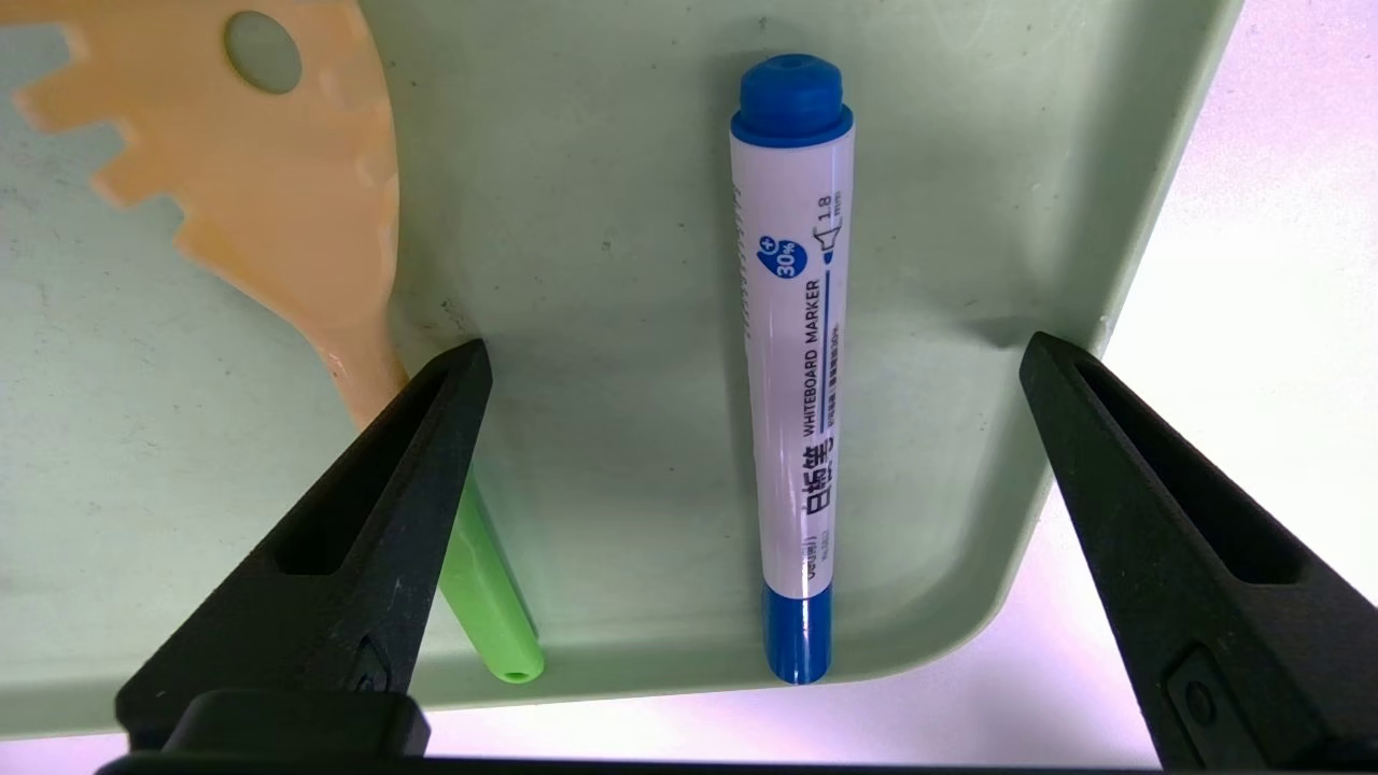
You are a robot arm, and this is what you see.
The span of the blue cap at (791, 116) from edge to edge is 1.2cm.
